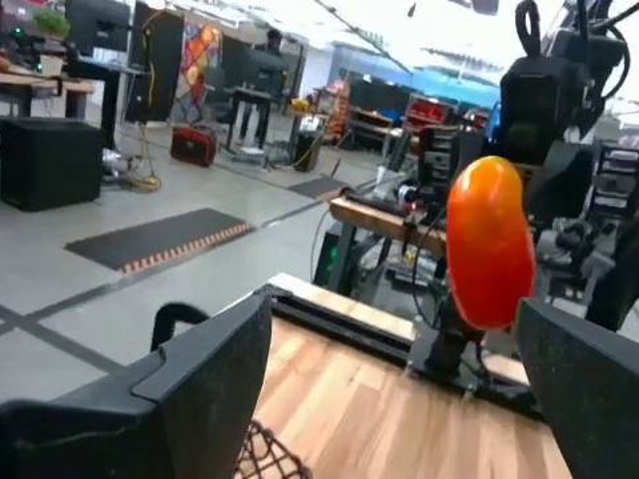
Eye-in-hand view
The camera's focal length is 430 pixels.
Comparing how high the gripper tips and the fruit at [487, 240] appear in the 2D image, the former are lower.
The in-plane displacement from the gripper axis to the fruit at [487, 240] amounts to 71 mm to the right and 39 mm down.
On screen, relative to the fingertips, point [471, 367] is lower.
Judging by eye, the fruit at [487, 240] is 283 mm from the camera.
